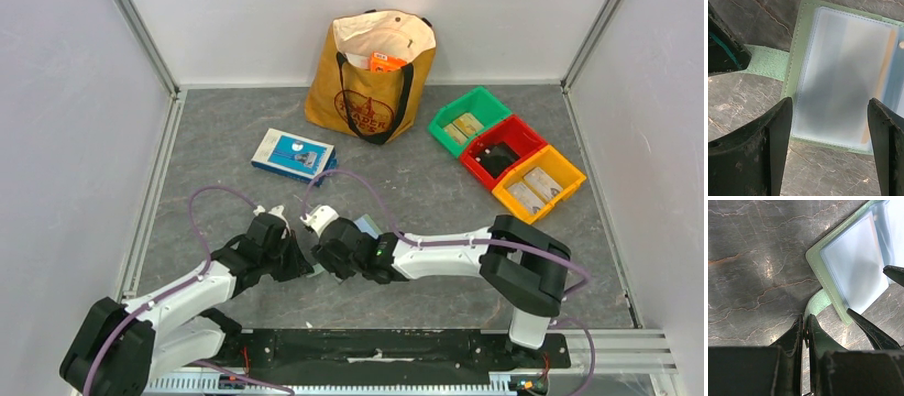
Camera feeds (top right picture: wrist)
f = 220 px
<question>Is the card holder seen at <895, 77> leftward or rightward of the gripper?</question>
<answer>Right</answer>
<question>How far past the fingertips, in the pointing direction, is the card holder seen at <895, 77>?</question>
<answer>2.0 centimetres</answer>
